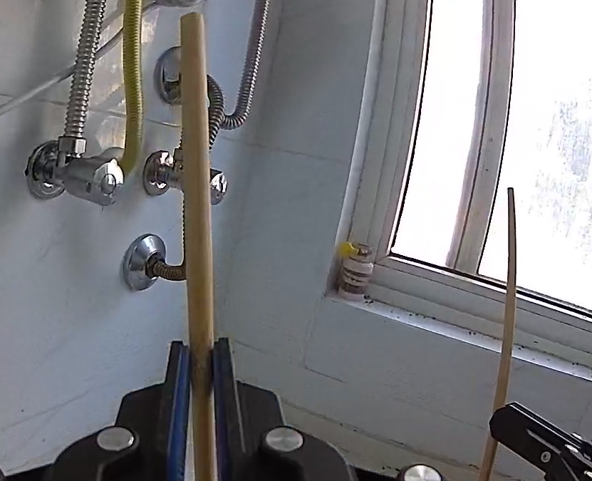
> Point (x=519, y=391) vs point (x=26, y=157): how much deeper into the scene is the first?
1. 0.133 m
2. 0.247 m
2.
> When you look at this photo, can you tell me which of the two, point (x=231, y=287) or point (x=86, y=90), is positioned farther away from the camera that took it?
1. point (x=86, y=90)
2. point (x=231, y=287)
2.
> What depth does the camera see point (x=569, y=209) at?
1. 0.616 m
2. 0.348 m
1.
